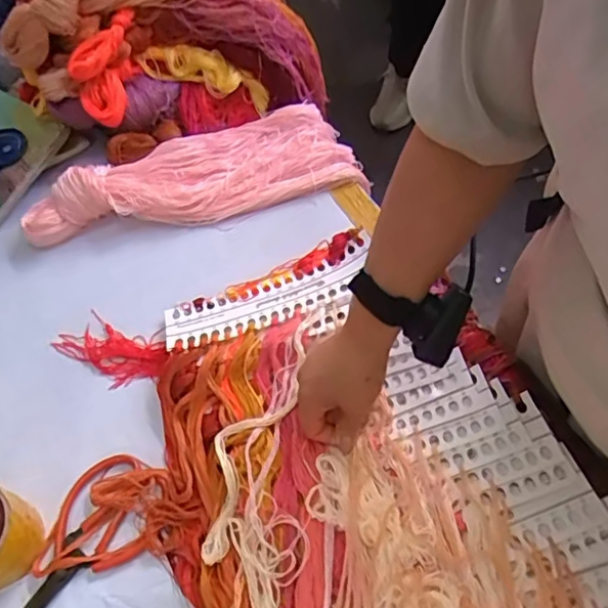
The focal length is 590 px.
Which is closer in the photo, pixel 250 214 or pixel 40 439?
pixel 40 439

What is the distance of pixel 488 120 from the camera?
14.26 inches

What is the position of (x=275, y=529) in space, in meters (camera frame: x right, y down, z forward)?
(-0.025, 0.199, 0.517)

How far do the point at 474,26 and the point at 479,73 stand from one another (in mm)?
26

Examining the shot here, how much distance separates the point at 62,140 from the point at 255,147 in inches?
10.28

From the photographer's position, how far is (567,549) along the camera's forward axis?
0.485 metres

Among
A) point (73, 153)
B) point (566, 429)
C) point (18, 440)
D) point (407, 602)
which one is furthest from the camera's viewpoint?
point (73, 153)

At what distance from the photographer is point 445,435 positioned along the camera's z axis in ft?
1.823

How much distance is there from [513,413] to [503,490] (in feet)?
0.238

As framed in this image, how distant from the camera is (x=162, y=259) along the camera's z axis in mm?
747

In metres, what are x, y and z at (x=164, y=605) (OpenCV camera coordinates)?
(-0.126, 0.272, 0.529)

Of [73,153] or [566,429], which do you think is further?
[73,153]

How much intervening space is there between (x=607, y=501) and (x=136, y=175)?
0.636 meters

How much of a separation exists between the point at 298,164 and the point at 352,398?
1.265 feet

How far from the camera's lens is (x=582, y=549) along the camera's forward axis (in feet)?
1.585

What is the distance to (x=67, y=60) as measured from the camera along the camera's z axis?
74.3 centimetres

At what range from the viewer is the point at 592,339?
0.380 metres

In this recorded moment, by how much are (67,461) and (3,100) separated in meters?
0.521

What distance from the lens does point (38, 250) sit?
743 mm

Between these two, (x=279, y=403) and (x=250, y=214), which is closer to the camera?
(x=279, y=403)

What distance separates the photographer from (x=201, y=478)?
569 millimetres

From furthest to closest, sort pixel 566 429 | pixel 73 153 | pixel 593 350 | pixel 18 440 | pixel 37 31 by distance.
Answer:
pixel 73 153 → pixel 37 31 → pixel 18 440 → pixel 566 429 → pixel 593 350

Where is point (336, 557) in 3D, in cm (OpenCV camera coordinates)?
(2.7, 21.6, 49.9)
